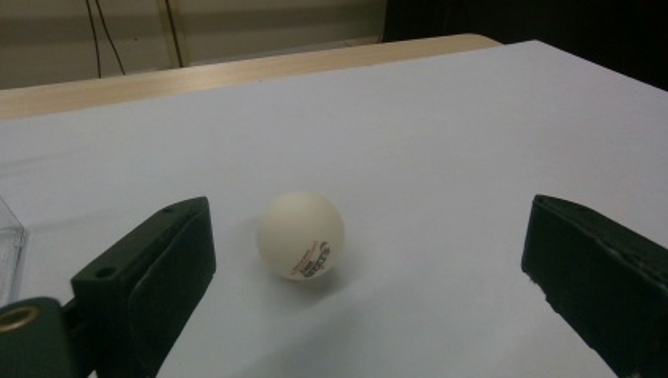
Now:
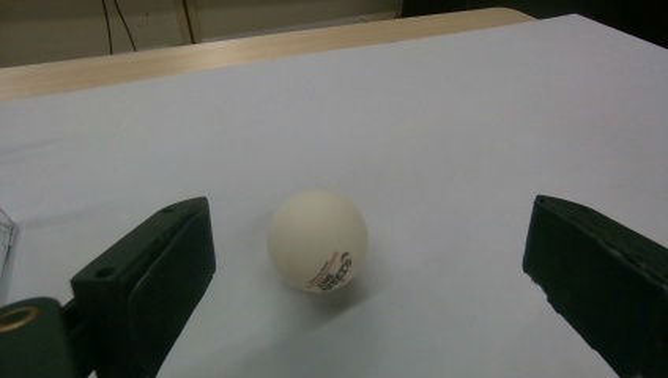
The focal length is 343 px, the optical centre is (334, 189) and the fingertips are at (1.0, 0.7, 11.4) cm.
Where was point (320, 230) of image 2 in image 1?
[302, 224]
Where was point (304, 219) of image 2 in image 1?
[289, 216]
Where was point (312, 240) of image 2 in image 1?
[296, 232]
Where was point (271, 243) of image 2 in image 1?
[260, 240]
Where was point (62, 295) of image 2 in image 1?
[63, 295]
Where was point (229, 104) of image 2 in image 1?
[219, 121]
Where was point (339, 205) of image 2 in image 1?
[321, 204]
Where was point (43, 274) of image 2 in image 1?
[52, 274]
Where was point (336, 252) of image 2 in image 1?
[315, 241]
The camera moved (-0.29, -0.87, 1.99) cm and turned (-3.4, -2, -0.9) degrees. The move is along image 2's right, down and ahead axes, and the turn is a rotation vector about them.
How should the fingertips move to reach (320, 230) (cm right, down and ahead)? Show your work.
Match in image 1: (302, 224)
Lens distortion: small
Without the rotation = (302, 224) rotated by (3.4, 2, 0.9) degrees = (314, 203)
Shift in y = 203 − 230 = -27 px
Pixels from centre = 203 − 189 = 14 px
Depth = (focal length × move down − pixels from centre × move ahead) ÷ shift = (343 × (-0.87) − 14 × 1.99) ÷ (-27) = (-298.41 − 27.86) ÷ (-27) = -326.27 ÷ (-27) = 12.1 cm
Right of the camera = (x − centre x) × depth ÷ focal length = (320 − 334) × 12.1 ÷ 343 = -0.5 cm
Down from the camera = (y − centre y) × depth ÷ focal length = (230 − 189) × 12.1 ÷ 343 = 1.4 cm
From the fingertips = (right, down, depth) − fingertips = (-0.5, 1.4, 12.1) − (1.0, 0.7, 11.4) = (-1.5, 0.7, 0.7) cm
Between the fingers? yes
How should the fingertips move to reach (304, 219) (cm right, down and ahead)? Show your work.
Match in image 1: (289, 216)
Lens distortion: small
Without the rotation = (289, 216) rotated by (3.4, 2, 0.9) degrees = (301, 195)
Shift in y = 195 − 219 = -24 px
Pixels from centre = 195 − 189 = 6 px
Depth = (focal length × move down − pixels from centre × move ahead) ÷ shift = (343 × (-0.87) − 6 × 1.99) ÷ (-24) = (-298.41 − 11.94) ÷ (-24) = -310.35 ÷ (-24) = 12.9 cm
Right of the camera = (x − centre x) × depth ÷ focal length = (304 − 334) × 12.9 ÷ 343 = -1.1 cm
Down from the camera = (y − centre y) × depth ÷ focal length = (219 − 189) × 12.9 ÷ 343 = 1.1 cm
From the fingertips = (right, down, depth) − fingertips = (-1.1, 1.1, 12.9) − (1.0, 0.7, 11.4) = (-2.1, 0.4, 1.5) cm
Between the fingers? maybe
